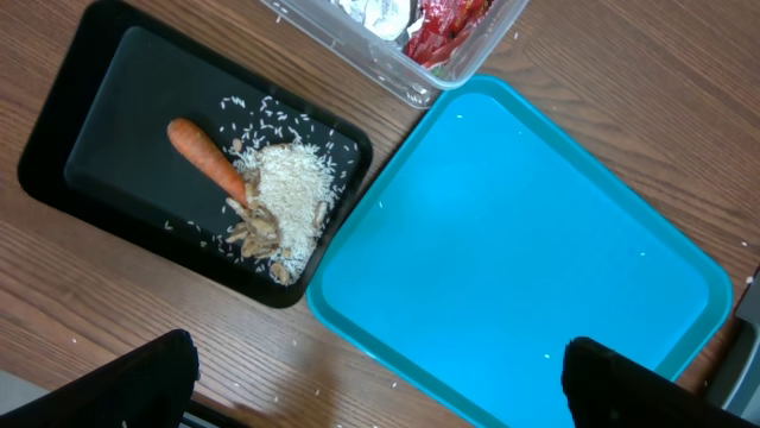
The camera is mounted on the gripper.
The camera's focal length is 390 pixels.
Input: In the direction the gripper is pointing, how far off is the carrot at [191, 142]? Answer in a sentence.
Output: The remaining forward travel before the fingers are even with the carrot at [191, 142] is 26.7 centimeters.
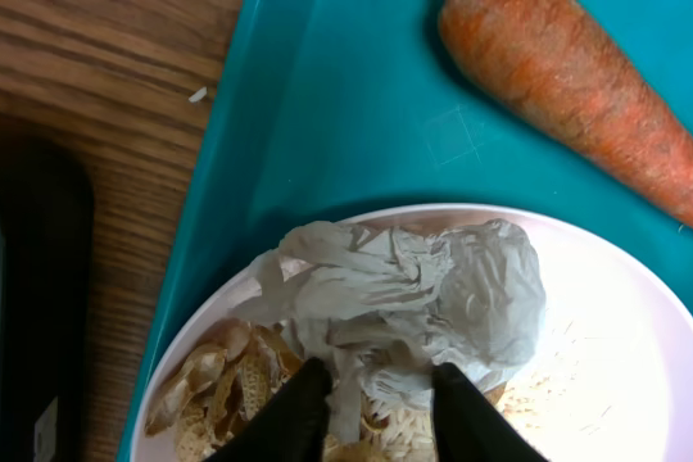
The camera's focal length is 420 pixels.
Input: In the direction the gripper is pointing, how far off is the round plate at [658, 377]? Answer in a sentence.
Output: The remaining forward travel before the fingers are even with the round plate at [658, 377] is 3.2 centimeters.
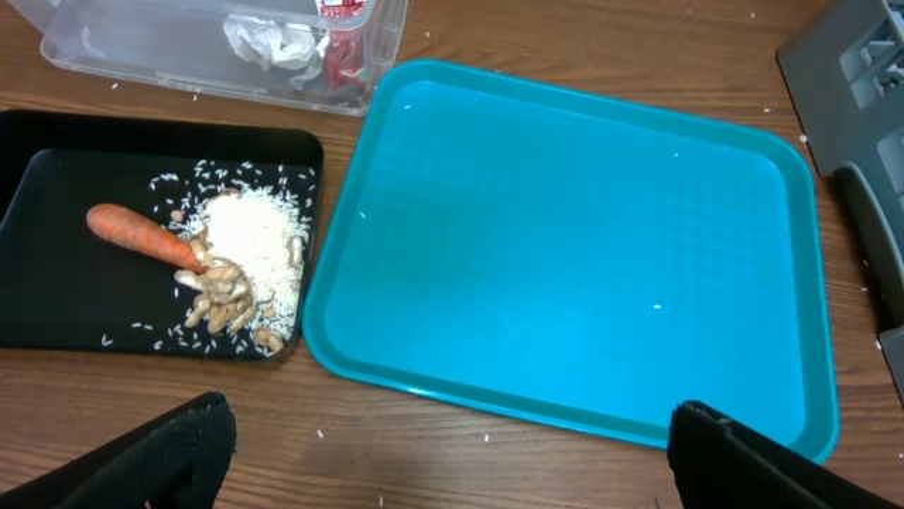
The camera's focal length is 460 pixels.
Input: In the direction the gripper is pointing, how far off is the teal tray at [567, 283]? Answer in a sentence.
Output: The remaining forward travel before the fingers are even with the teal tray at [567, 283] is 26.0 centimeters.
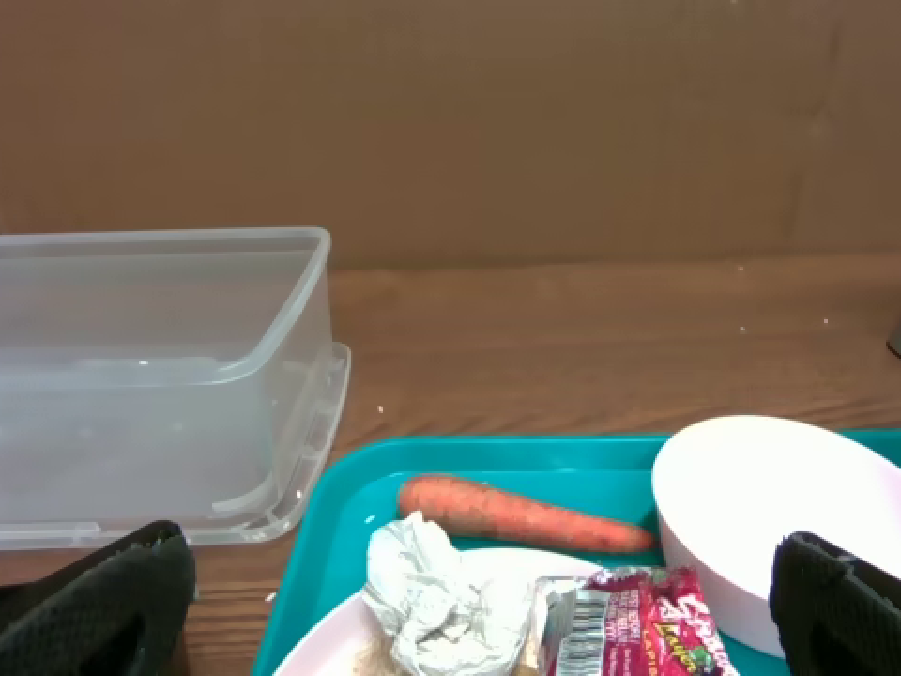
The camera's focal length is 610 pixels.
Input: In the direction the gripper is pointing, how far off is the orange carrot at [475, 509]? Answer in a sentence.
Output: The remaining forward travel before the fingers are even with the orange carrot at [475, 509] is 15.9 centimeters.
